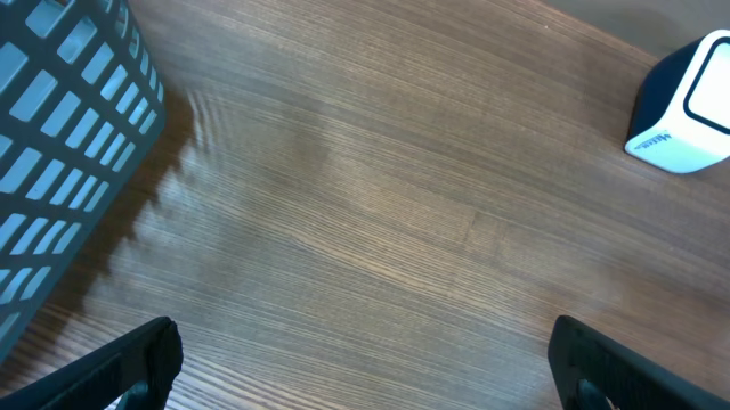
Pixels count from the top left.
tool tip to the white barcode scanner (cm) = 43.8
